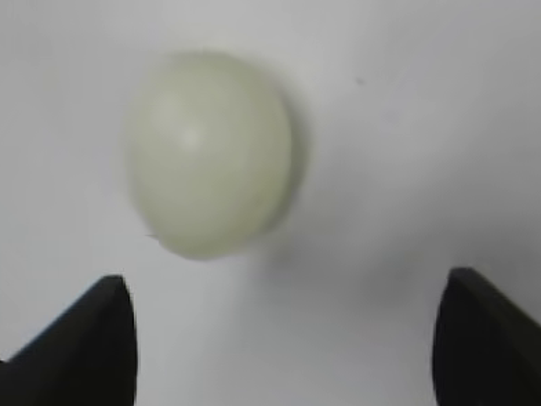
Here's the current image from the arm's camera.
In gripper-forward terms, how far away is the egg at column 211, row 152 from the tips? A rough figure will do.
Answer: 56mm.
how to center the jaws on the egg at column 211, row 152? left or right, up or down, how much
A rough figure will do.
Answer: Left by 18mm / up by 12mm.
